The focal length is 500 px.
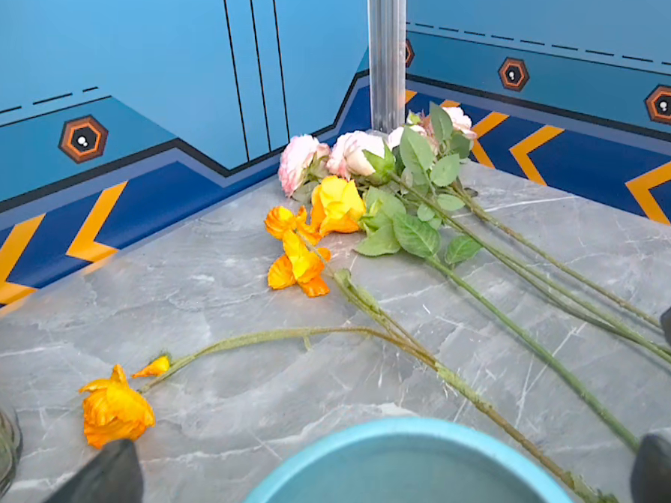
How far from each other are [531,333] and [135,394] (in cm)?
30.5

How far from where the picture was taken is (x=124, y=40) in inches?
20.48

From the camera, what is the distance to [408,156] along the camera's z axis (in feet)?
1.844

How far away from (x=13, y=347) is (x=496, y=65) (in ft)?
2.041

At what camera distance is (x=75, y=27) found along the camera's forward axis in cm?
48.5

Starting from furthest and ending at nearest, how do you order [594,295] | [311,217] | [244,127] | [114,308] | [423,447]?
[244,127], [311,217], [114,308], [594,295], [423,447]

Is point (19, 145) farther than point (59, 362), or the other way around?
point (19, 145)

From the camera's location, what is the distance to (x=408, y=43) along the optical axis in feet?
2.494

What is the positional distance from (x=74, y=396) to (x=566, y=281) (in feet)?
1.395

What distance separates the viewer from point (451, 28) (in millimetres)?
695

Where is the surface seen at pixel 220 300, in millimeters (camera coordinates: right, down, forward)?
(-104, 39, 492)

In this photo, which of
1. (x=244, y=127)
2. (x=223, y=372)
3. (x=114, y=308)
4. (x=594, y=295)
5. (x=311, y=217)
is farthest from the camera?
(x=244, y=127)

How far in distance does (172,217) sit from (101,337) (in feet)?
0.669

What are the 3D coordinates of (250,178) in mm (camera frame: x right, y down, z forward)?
(-114, -99, 703)

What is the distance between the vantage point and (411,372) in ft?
1.328

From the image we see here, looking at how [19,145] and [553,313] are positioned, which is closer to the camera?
[553,313]

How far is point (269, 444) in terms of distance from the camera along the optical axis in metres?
0.370

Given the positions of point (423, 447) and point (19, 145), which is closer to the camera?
point (423, 447)

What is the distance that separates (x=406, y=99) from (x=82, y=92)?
0.482 metres

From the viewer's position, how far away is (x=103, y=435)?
0.379 metres

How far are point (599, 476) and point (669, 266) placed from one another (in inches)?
9.88

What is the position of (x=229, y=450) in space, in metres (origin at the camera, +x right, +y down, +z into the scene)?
(-0.069, 0.122, 0.369)

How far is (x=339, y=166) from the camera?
0.603m
